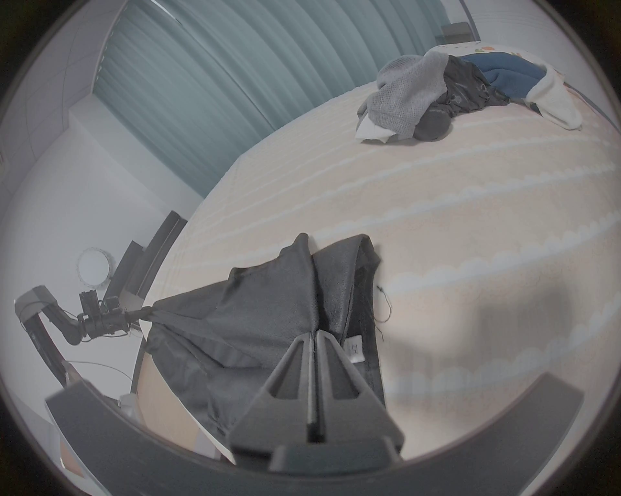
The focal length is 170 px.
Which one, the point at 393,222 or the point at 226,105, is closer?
the point at 393,222

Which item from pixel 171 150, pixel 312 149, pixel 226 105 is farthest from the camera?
pixel 171 150

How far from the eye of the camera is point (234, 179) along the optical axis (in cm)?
75.1

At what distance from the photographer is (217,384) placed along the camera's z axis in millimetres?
137

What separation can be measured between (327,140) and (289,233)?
29.2 centimetres

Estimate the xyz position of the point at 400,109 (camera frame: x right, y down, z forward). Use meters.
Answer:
(0.123, -0.188, 0.169)

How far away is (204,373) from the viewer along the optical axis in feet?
0.52

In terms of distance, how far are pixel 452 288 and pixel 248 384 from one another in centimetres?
19.0

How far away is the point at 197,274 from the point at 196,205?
2398mm

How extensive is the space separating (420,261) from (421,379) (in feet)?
0.29

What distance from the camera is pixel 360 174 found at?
0.745 feet

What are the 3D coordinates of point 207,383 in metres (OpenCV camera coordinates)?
(-0.121, 0.159, 0.144)

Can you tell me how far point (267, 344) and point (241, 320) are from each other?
0.04 metres

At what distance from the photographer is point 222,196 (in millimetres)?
666

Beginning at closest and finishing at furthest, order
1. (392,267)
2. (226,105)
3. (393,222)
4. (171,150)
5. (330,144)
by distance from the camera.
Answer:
1. (392,267)
2. (393,222)
3. (330,144)
4. (226,105)
5. (171,150)

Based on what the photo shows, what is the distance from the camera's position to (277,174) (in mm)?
416

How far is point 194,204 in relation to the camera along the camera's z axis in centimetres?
213.9

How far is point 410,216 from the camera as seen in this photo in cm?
14.9

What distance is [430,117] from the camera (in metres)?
0.16

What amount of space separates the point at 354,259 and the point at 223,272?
0.26m

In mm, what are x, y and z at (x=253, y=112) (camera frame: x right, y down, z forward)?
(-508, -1212, 1192)

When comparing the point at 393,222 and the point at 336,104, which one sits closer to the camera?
the point at 393,222
